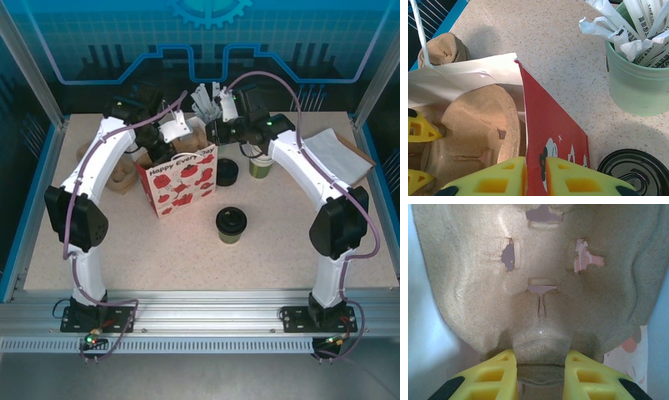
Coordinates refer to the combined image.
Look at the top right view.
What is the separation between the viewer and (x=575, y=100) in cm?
36.4

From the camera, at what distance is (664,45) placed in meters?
0.210

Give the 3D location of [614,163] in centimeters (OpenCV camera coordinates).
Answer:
(10.1, 8.8, 25.9)

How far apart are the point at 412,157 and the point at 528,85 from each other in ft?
0.490

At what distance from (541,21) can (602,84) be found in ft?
0.745

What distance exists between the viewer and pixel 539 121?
0.117m

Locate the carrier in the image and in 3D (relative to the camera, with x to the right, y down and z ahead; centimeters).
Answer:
(478, 127), at (-5.6, 2.8, 17.7)

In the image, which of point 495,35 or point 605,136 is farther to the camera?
point 495,35

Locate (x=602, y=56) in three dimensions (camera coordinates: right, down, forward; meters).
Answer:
(0.124, -0.082, 0.377)

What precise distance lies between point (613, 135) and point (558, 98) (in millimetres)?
118

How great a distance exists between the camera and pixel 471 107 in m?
0.162

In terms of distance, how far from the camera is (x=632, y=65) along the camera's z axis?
19.2cm

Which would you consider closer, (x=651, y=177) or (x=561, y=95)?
(x=651, y=177)

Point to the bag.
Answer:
(557,137)

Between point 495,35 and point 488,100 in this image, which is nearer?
point 488,100

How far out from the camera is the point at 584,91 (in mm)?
363

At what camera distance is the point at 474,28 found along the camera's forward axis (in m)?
0.549

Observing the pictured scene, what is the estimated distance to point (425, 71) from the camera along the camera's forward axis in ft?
0.451

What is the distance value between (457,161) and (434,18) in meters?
0.612
